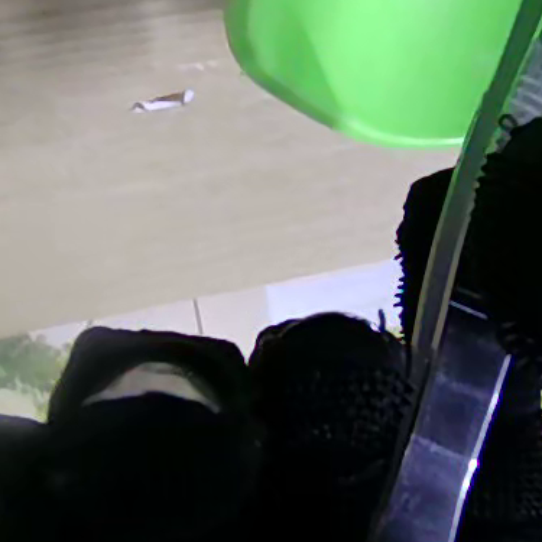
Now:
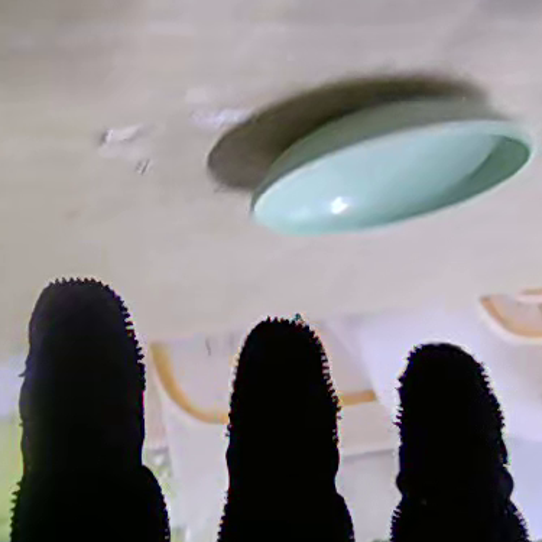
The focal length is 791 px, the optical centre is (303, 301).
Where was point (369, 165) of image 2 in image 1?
out of view
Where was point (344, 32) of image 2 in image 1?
out of view
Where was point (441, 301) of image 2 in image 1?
out of view
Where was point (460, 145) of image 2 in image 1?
out of view
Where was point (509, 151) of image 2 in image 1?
out of view
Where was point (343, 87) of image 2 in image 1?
out of view
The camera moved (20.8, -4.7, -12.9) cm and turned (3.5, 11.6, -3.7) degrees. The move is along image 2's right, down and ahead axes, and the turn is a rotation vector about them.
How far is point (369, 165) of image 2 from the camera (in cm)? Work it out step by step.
Same point in image 1: out of view, so can't triangulate
Depth by eye ≈ 29.2 cm
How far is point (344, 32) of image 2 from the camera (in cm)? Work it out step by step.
Same point in image 1: out of view, so can't triangulate
Depth by eye ≈ 20.7 cm
